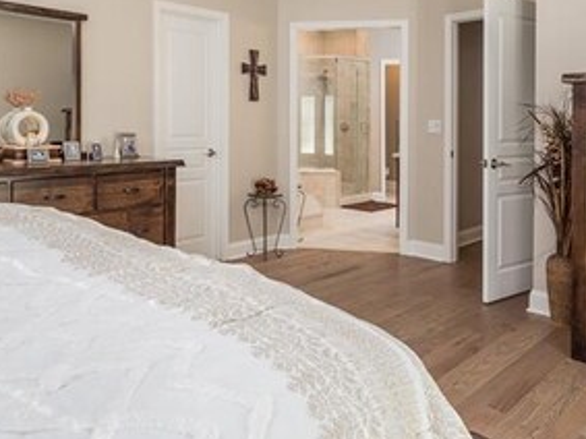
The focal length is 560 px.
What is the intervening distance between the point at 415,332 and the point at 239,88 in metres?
2.54

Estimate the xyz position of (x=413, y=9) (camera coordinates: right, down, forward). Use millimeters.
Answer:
(1049, -1864, 4737)

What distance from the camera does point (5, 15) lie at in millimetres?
3198

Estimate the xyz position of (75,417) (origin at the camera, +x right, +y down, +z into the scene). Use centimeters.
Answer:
(-26, 23, 68)

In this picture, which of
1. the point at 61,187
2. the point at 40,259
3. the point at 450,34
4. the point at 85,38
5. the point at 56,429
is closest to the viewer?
the point at 56,429

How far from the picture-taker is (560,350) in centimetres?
310

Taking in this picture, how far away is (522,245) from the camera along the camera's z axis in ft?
13.4

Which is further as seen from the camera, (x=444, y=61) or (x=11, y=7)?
(x=444, y=61)

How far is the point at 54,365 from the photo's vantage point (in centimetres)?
78

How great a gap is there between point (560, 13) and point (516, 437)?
7.77ft

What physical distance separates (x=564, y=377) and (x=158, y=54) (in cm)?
326

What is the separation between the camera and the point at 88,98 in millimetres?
3683

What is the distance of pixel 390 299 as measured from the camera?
3904 millimetres

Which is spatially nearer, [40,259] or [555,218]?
[40,259]

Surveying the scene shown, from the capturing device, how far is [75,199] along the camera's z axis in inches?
123

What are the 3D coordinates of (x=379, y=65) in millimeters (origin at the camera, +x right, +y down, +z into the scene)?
(1328, -2421, 8438)

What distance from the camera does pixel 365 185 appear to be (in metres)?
8.66

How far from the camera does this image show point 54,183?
3.02 meters

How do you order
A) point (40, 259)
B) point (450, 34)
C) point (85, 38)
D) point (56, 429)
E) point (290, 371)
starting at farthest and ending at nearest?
point (450, 34)
point (85, 38)
point (40, 259)
point (290, 371)
point (56, 429)

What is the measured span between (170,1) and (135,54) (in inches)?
21.5

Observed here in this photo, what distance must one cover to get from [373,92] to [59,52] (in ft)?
19.0

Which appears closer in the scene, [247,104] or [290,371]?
[290,371]

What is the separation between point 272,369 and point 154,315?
9.7 inches
